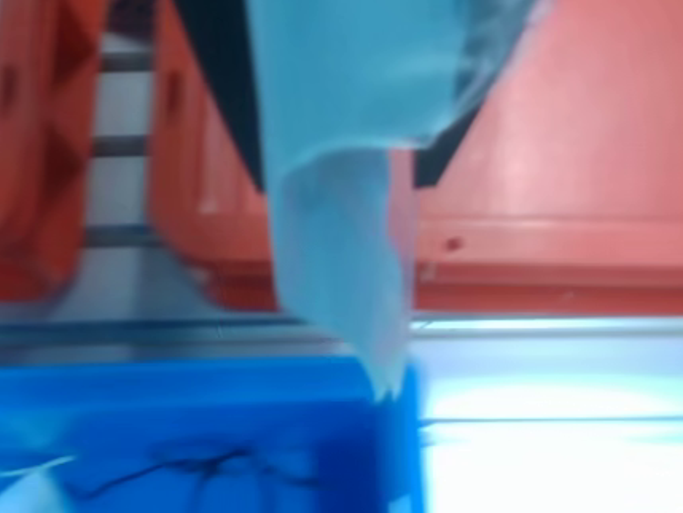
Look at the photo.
Q1. Please identify which of the spot at 214,125 and the spot at 570,195 is nearest the camera. Tell me briefly.
A1. The spot at 214,125.

Q2. Give me the difference in range between the spot at 561,399 and the spot at 465,250, the first being farther. Tell me briefly.
A2. 6.5 cm more distance.

Q3. Please determine how far apart the spot at 117,440 and the spot at 126,234 are. Tell me briefly.
A3. approx 10.0 cm

Q4. Please report the distance between the lens and the spot at 126,234. Answer in a sentence.
A4. I'd say 39.1 cm.

Q5. In this picture, how far from the camera is the spot at 117,440? Tell me briefly.
A5. Maybe 31.9 cm.

Q6. Along the viewing direction, how far away is the spot at 158,217? Answer in a sentence.
A6. I'd estimate 30.9 cm.

